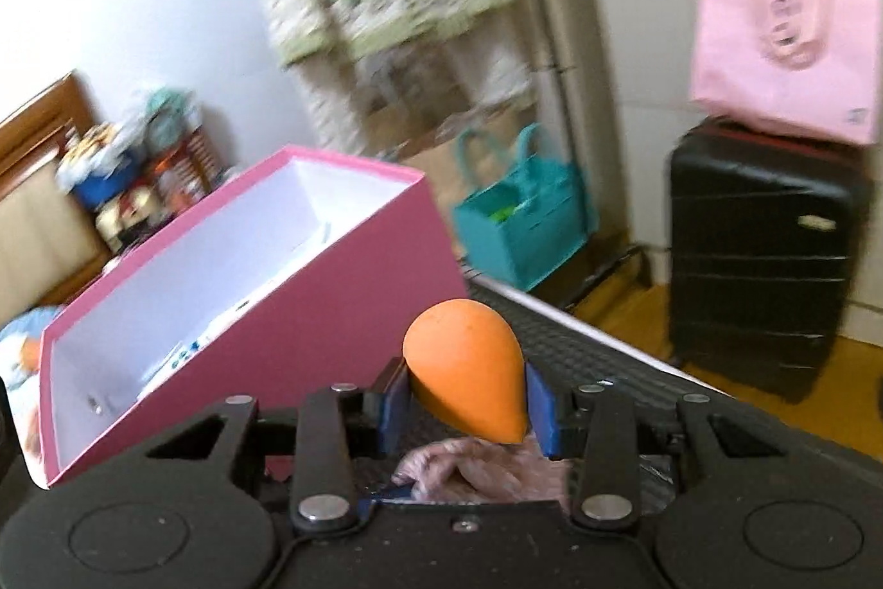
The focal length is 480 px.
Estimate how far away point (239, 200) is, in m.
0.40
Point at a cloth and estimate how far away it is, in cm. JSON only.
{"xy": [472, 465], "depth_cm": 17.0}
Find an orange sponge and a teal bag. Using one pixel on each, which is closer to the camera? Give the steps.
Orange sponge: at (465, 369), depth ≈ 12.9 cm
Teal bag: at (523, 215), depth ≈ 99.8 cm
Comparison: 12.9 < 99.8
Closer: orange sponge
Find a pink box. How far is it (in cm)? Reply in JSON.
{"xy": [266, 305], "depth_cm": 23.0}
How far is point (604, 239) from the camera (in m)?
1.19
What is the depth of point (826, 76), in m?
0.51
